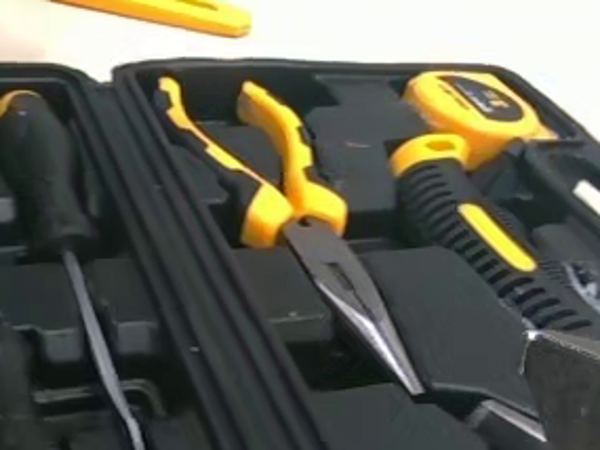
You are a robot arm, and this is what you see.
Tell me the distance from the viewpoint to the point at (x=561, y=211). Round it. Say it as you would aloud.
thirty centimetres
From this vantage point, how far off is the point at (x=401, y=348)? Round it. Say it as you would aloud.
twenty-two centimetres
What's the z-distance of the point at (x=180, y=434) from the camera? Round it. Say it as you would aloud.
nineteen centimetres
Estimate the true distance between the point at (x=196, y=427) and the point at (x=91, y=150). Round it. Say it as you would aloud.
eleven centimetres
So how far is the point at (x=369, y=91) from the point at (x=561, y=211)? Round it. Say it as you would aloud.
nine centimetres
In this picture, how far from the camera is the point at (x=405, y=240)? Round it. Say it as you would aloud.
twenty-nine centimetres
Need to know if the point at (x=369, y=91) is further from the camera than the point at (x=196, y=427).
yes
